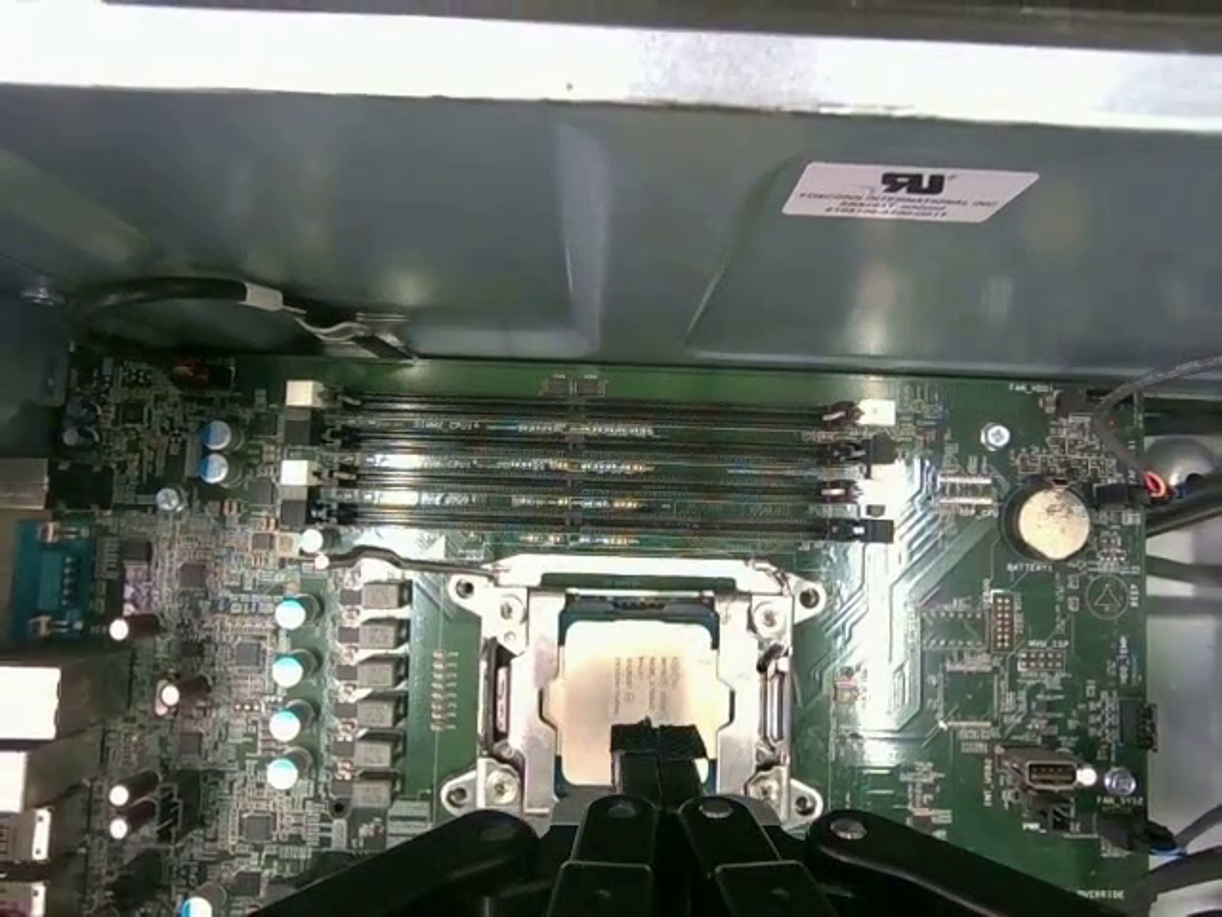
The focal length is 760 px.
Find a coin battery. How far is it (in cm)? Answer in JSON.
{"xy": [1049, 520], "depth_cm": 20.7}
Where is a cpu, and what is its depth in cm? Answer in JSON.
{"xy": [640, 684], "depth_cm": 20.0}
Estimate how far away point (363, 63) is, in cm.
6.2
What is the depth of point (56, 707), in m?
0.177
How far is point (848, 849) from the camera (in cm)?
10.4
